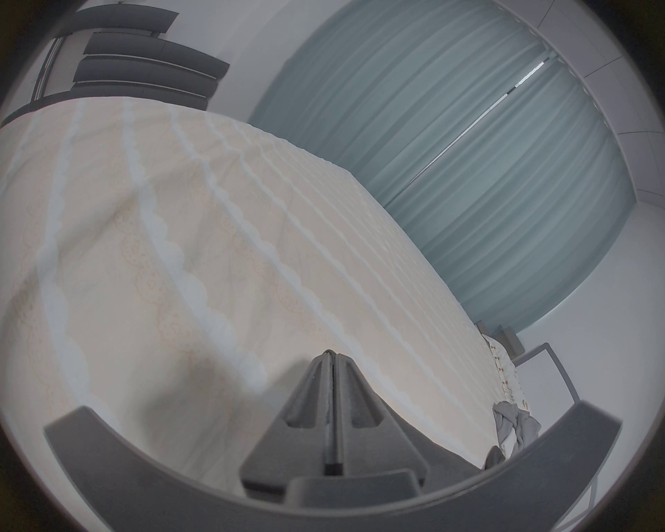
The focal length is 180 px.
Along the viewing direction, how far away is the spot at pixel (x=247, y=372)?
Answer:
8.8 cm or so.
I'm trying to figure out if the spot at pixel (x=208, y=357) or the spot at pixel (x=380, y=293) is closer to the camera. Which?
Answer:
It's the spot at pixel (x=208, y=357).
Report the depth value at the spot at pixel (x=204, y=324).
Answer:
Roughly 8.7 cm from the viewpoint.
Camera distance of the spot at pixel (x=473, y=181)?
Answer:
Somewhere near 96.4 cm.
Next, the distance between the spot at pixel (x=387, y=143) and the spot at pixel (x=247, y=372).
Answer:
145.6 cm
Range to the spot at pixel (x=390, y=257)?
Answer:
Maybe 42.7 cm.
